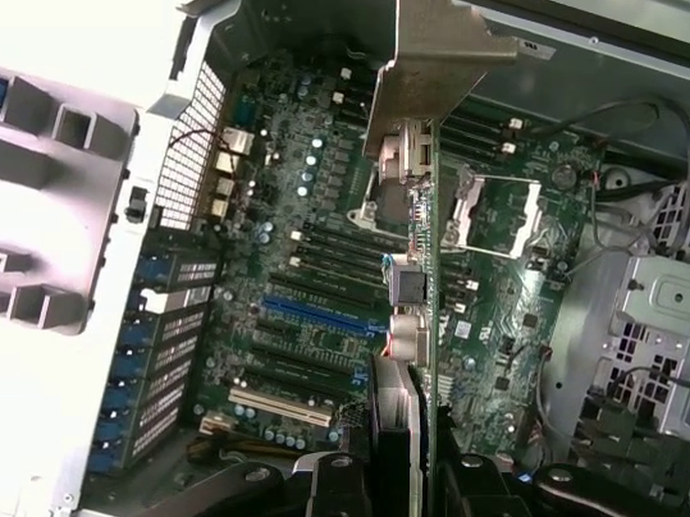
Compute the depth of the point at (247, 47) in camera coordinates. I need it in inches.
13.8 in.
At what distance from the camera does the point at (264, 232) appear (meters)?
I'd estimate 0.424 m.
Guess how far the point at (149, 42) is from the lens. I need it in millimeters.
That's 448 mm.
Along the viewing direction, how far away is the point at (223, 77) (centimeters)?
37.3 cm, roughly.
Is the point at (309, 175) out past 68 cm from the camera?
no
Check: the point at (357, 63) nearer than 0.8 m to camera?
yes
